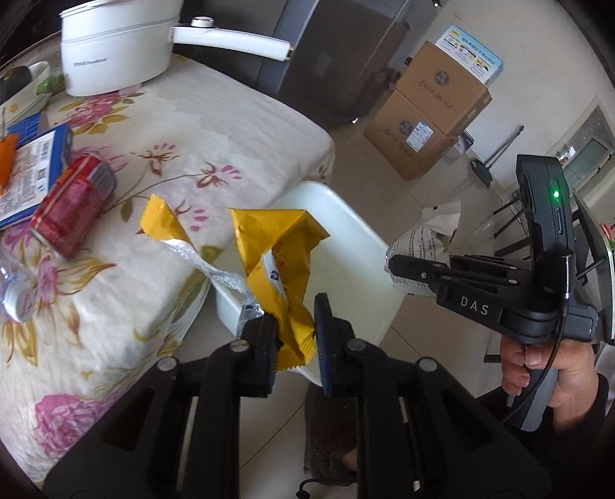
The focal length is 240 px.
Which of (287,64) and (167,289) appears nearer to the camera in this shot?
(167,289)

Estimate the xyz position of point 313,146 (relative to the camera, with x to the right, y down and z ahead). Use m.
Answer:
(0.022, -0.135, 0.314)

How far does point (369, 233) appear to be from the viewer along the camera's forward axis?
0.343 meters

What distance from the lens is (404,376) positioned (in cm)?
6.4

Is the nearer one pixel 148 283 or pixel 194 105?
pixel 148 283

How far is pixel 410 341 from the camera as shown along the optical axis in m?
0.592

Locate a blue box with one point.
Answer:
(35, 173)

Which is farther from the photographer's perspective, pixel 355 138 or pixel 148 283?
pixel 355 138

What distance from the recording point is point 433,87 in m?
0.698

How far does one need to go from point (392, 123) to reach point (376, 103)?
253 mm

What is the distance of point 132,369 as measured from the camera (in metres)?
0.140

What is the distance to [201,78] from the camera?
1.062 ft

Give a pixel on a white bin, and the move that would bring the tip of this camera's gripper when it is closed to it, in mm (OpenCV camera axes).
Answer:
[346,246], offset (81, -27, 254)

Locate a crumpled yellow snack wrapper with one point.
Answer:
(277,261)

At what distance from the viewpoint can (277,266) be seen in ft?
0.390

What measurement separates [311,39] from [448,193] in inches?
47.08

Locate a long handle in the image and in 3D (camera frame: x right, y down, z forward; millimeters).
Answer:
[232,43], at (-103, -316, 266)

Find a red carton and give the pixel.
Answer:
[73, 204]

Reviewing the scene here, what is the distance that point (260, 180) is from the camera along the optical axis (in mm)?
245

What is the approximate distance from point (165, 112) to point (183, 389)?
1.081 ft

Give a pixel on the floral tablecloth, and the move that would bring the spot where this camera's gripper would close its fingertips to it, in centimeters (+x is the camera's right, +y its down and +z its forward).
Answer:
(215, 127), offset (-10.5, -18.3, 13.7)

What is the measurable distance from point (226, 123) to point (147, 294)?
0.237 meters

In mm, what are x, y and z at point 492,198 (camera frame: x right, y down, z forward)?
(1925, -425, 1707)
